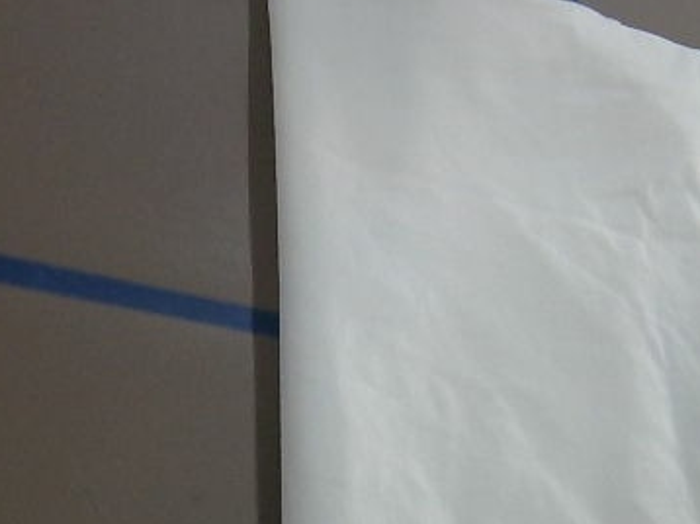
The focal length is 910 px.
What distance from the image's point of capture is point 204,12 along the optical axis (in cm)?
36.5

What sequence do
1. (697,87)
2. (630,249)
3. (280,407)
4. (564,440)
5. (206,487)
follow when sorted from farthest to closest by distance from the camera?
(697,87)
(630,249)
(564,440)
(280,407)
(206,487)

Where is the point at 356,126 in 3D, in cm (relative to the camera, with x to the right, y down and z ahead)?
(0.3, -5.6, 37.8)

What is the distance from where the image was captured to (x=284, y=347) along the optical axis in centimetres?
32.5

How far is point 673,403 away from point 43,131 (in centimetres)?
30.0

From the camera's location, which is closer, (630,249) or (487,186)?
(487,186)

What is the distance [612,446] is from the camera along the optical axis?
0.393 meters

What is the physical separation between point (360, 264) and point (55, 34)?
0.139 m

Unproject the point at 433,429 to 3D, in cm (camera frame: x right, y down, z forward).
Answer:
(3.2, 6.4, 34.5)

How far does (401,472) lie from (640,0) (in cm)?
34.1

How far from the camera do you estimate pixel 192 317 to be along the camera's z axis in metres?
0.313

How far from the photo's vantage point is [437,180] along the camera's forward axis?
0.395 meters

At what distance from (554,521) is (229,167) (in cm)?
18.9

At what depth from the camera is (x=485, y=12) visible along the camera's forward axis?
17.87 inches

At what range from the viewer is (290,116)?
1.181 ft

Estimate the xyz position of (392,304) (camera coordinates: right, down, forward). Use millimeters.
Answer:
(16, 17, 357)

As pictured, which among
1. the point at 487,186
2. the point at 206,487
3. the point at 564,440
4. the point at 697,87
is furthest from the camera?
the point at 697,87

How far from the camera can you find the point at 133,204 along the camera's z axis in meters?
0.318

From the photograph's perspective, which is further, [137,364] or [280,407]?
[280,407]

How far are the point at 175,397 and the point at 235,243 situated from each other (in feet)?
0.211

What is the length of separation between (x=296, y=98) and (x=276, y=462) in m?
0.144

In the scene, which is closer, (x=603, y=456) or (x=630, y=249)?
(x=603, y=456)

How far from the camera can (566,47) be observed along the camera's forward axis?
479 millimetres
